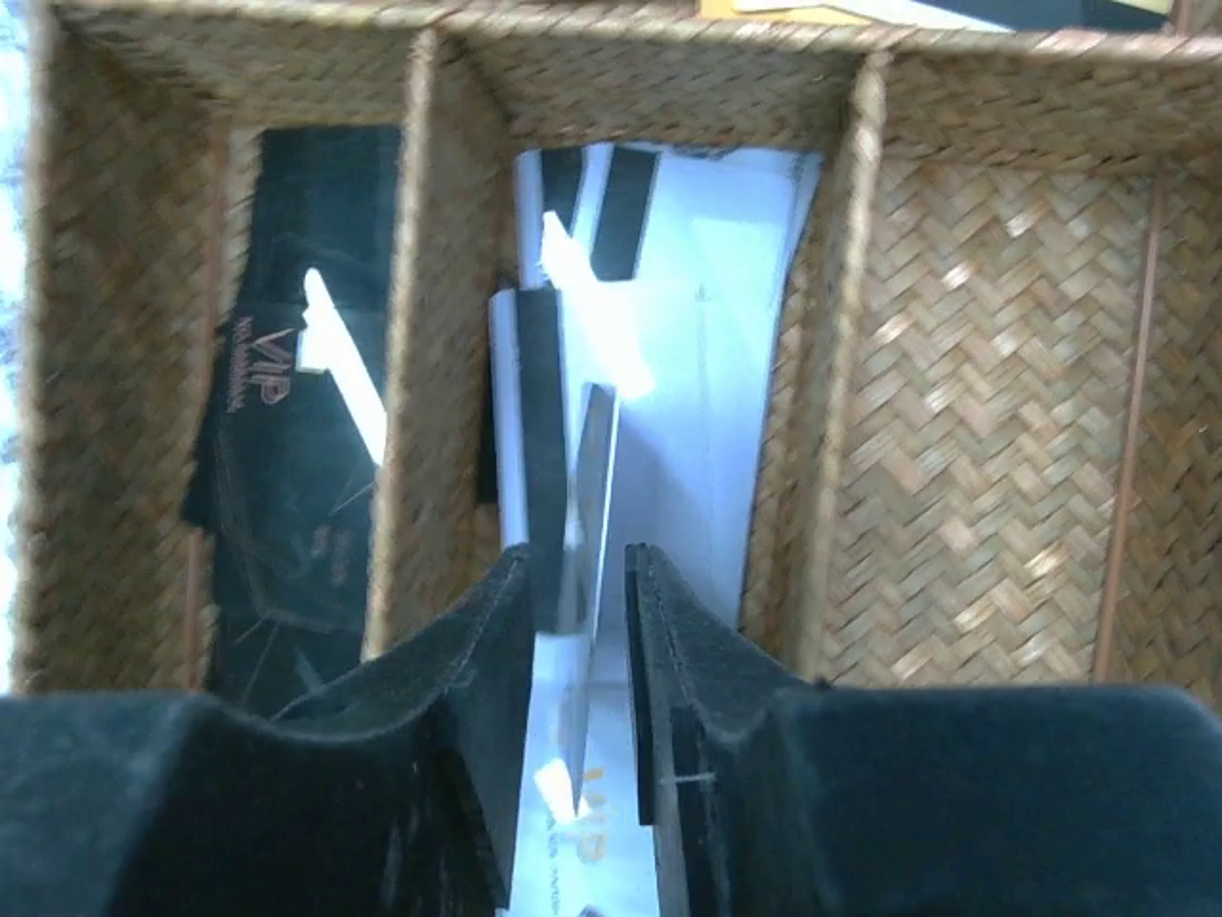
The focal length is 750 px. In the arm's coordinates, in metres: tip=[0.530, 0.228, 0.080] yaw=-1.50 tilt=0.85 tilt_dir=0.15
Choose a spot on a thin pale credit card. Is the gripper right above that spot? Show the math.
Thin pale credit card: at (589, 488)
Where the gripper would land: (612, 534)
Error right in the picture ≈ -0.006 m
Error up in the picture ≈ 0.012 m
Picture right, in the arm's axes = (cos(yaw), sin(yaw)) = (cos(-1.50), sin(-1.50)) = (0.071, -0.997)
Picture up, in the arm's axes = (-sin(yaw), cos(yaw)) = (0.997, 0.071)
Move = error right × picture right + error up × picture up = -0.006 × (0.071, -0.997) + 0.012 × (0.997, 0.071) = (0.012, 0.007) m
Target = tip + move = (0.530, 0.228) + (0.012, 0.007) = (0.542, 0.235) m
Distance to move = √(0.012² + 0.007²) = 0.014 m
Lined up (within 0.02 m)? 0.014 < 0.02, so yes
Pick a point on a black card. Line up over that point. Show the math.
Black card: at (289, 440)
Where the gripper would land: (612, 534)
Error right in the picture ≈ -0.089 m
Error up in the picture ≈ 0.025 m
Picture right, in the arm's axes = (cos(yaw), sin(yaw)) = (cos(-1.50), sin(-1.50)) = (0.071, -0.997)
Picture up, in the arm's axes = (-sin(yaw), cos(yaw)) = (0.997, 0.071)
Move = error right × picture right + error up × picture up = -0.089 × (0.071, -0.997) + 0.025 × (0.997, 0.071) = (0.019, 0.091) m
Target = tip + move = (0.530, 0.228) + (0.019, 0.091) = (0.549, 0.319) m
Distance to move = √(0.019² + 0.091²) = 0.093 m
Lined up before moving (within 0.02 m)? 0.093 ≥ 0.02, so no
